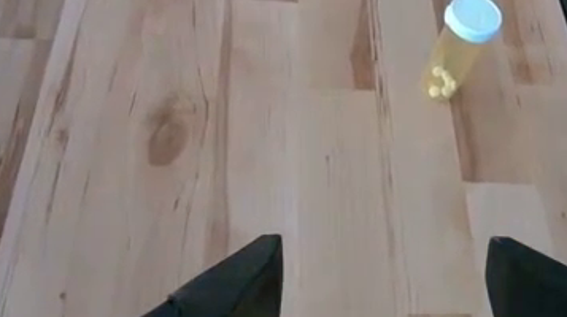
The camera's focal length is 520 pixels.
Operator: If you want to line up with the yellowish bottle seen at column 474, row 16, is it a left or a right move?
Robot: right
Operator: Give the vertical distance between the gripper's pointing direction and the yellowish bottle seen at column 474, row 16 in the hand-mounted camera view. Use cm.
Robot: up 4.1
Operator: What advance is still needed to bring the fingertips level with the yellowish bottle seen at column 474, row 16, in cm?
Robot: 16.5
